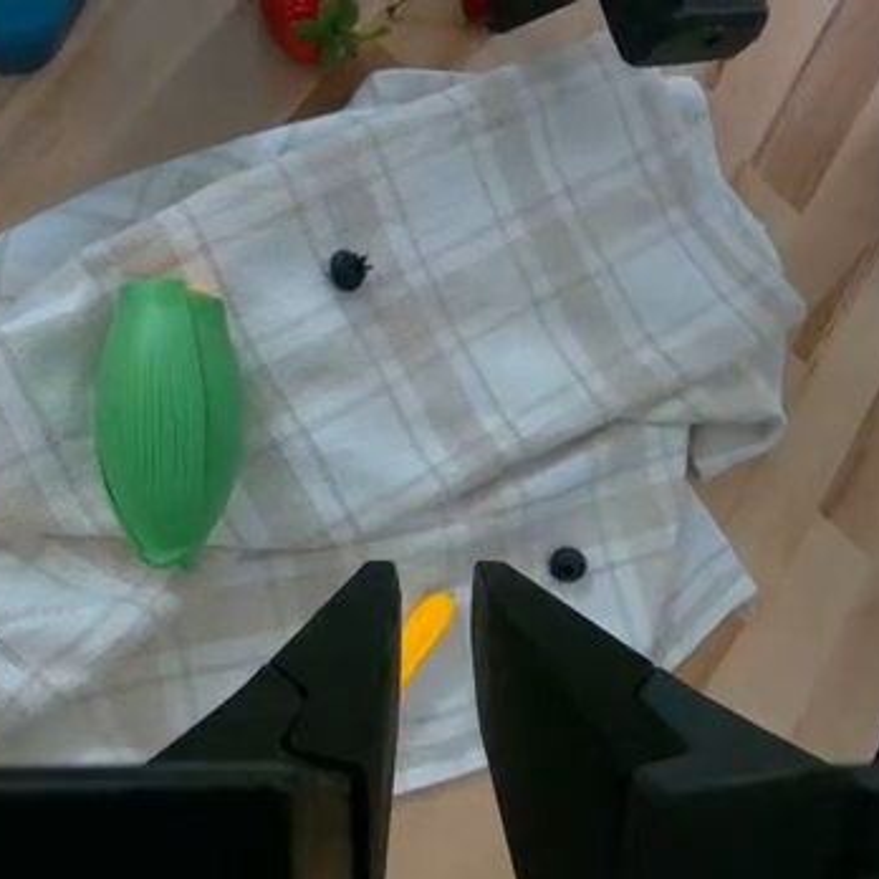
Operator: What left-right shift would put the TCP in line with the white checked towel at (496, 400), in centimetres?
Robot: 3.8 centimetres to the right, more or less.
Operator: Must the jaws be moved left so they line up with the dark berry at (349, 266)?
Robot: yes
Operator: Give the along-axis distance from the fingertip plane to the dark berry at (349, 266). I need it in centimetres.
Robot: 20.9 centimetres in the pointing direction.
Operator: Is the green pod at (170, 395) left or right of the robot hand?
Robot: The answer is left.
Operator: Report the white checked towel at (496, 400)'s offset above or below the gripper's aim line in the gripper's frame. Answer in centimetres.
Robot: Shift 3.4 centimetres down.
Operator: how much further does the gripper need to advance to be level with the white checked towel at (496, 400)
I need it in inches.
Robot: About 8.7 inches.
